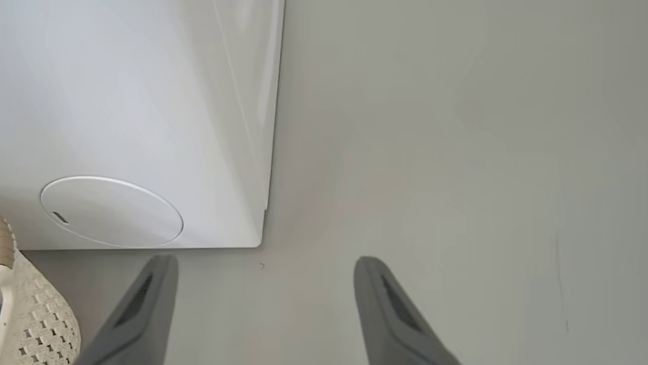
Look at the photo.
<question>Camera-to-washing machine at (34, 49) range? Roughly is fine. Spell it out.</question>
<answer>Eight inches.</answer>
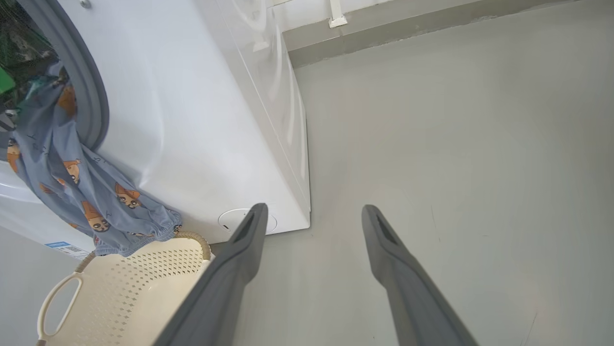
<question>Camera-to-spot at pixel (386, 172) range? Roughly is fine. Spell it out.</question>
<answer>Twenty inches.</answer>
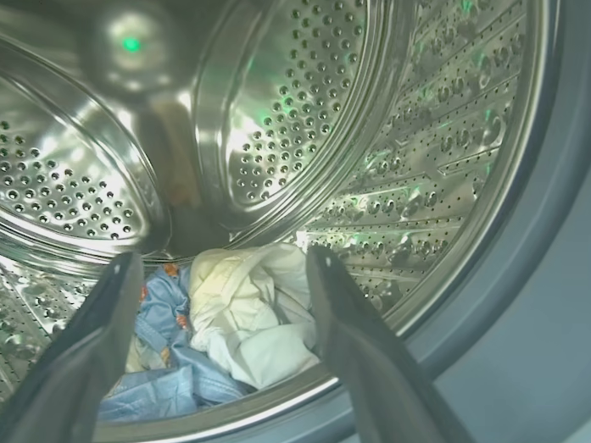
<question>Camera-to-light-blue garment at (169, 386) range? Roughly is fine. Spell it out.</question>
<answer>Eleven inches.</answer>
